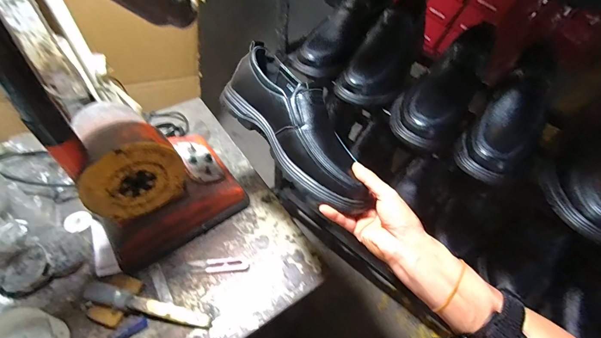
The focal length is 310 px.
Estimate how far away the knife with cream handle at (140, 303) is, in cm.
46.3
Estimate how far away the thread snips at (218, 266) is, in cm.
52.4
